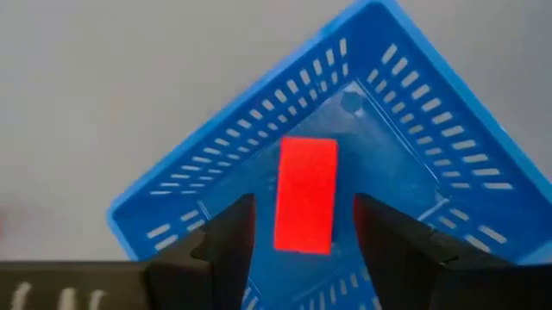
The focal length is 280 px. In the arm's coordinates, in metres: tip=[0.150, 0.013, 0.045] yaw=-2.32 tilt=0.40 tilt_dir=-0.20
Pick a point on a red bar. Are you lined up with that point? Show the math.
Red bar: pixel (305, 195)
Spot straight below the gripper: (310, 192)
Gap right in the image: about -0.003 m
Gap up in the image: about -0.001 m
Image right, in the arm's axes = (cos(yaw), sin(yaw)) = (cos(-2.32), sin(-2.32)) = (-0.681, -0.732)
Image up, in the arm's axes = (-sin(yaw), cos(yaw)) = (0.732, -0.681)
Move = gap right * image right + gap up * image up = -0.003 * (-0.681, -0.732) + (-0.001) * (0.732, -0.681) = (0.001, 0.003) m
Target = tip + move = (0.150, 0.013) + (0.001, 0.003) = (0.151, 0.016) m
Distance to move = sqrt(0.001^2 + 0.003^2) = 0.003 m
Lined up (within 0.02 m)? 0.003 < 0.02, so yes
